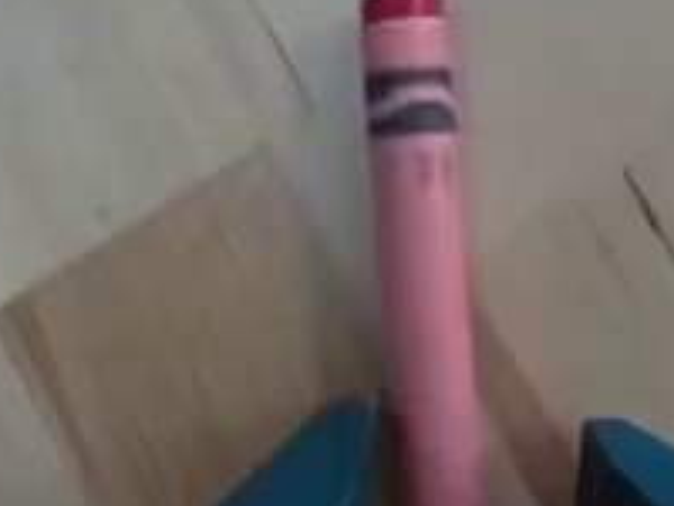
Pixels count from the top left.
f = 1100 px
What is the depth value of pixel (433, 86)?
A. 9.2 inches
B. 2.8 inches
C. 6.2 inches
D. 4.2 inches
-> D.
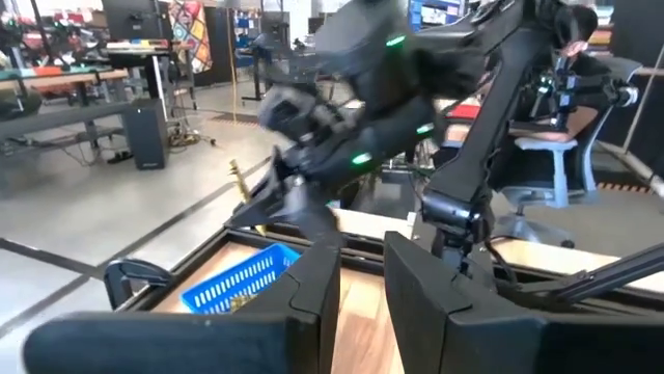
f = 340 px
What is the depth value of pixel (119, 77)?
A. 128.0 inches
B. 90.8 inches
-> A.
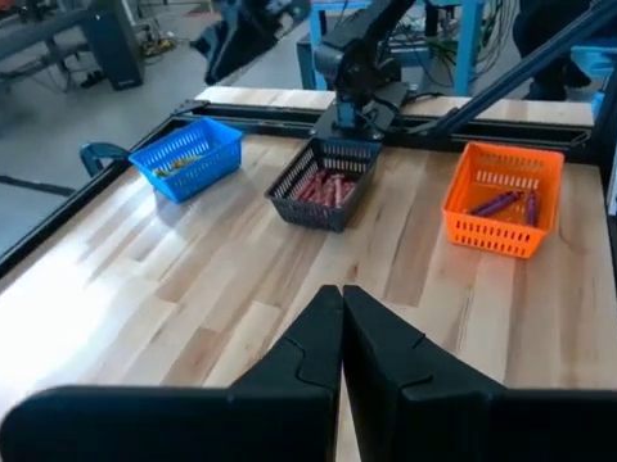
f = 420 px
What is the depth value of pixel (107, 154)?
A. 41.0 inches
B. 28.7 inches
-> B.
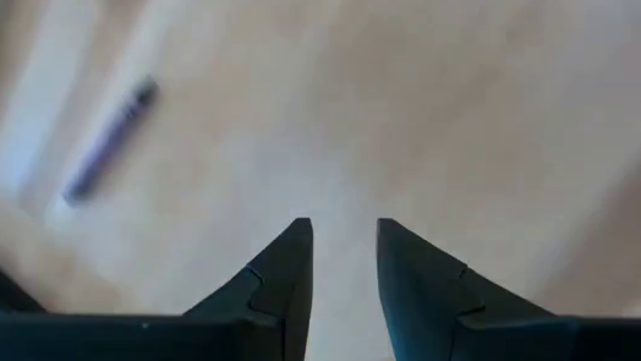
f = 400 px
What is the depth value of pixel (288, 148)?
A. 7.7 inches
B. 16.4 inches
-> A.
